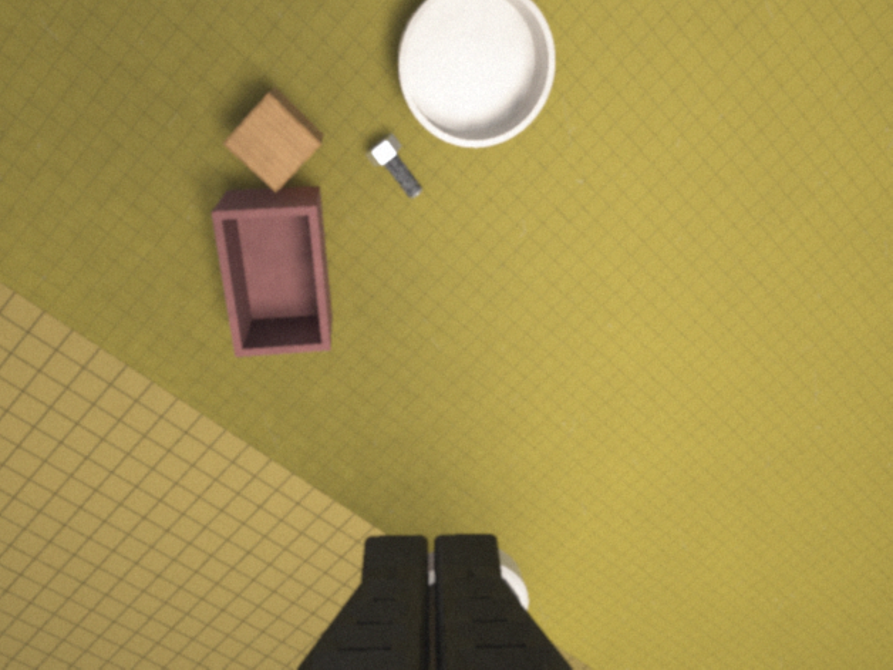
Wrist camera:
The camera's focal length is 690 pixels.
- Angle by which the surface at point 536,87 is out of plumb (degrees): 3
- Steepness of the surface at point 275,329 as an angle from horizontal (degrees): 90
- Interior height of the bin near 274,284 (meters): 0.040
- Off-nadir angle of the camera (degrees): 26
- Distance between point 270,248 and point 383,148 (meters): 0.084
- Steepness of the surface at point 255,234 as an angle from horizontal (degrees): 0
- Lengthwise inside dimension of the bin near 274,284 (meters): 0.069
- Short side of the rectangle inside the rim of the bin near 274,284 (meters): 0.041
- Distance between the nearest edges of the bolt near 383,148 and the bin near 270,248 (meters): 0.030
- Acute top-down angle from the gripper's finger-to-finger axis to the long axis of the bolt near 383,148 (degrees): 54
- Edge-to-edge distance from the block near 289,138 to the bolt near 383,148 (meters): 0.023
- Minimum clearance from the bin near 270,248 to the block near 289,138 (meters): 0.005
